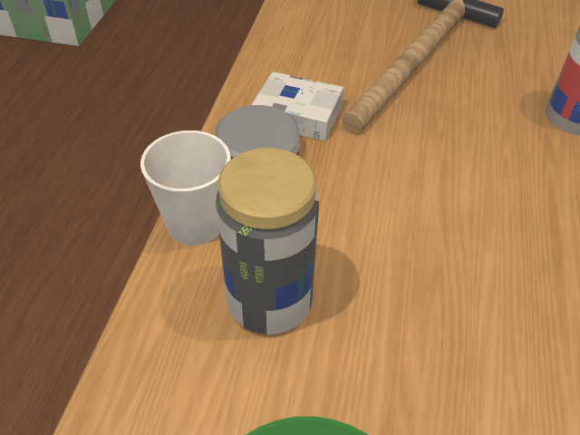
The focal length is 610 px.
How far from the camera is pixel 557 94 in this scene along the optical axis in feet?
2.151

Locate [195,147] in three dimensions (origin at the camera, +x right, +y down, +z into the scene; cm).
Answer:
(-8.4, -6.2, 54.1)

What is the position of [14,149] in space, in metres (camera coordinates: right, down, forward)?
(-0.745, -0.185, 1.651)

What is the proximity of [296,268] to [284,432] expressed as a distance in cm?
11.2

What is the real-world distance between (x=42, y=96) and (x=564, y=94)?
156.2 cm

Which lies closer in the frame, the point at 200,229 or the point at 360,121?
the point at 200,229

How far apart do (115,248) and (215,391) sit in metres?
1.031

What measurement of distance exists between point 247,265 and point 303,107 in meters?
0.270

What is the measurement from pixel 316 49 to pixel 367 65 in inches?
2.74

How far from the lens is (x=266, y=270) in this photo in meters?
0.423

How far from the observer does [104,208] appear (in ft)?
4.955

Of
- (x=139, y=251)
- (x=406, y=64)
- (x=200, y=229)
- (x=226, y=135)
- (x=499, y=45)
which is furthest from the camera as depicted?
(x=139, y=251)

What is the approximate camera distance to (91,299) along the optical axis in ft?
4.372

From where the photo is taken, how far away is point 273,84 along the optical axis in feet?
2.195

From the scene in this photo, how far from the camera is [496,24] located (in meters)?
0.792

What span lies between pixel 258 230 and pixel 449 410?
0.200 m

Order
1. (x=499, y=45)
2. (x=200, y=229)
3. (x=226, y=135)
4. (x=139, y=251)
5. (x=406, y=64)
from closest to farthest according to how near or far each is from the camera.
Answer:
(x=200, y=229) < (x=226, y=135) < (x=406, y=64) < (x=499, y=45) < (x=139, y=251)

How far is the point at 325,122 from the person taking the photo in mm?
630

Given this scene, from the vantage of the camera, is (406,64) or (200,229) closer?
(200,229)

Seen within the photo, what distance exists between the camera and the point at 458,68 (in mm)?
741

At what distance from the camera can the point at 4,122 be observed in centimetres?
172.3

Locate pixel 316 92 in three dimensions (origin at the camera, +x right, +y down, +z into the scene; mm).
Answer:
(29, -135, 660)
